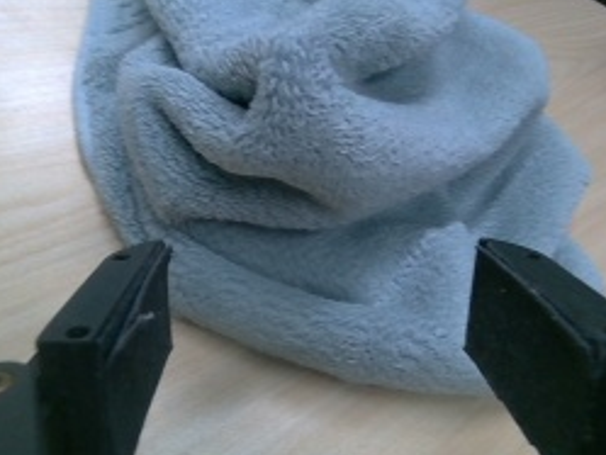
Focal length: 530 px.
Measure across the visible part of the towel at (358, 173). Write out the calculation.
Physical size ≈ 19.4 cm
Endpoints: (88, 173), (587, 173)
Apparent size = 587 − 88 = 499 px
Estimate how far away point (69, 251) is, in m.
0.170
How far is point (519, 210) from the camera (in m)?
0.206
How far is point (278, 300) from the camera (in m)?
0.167
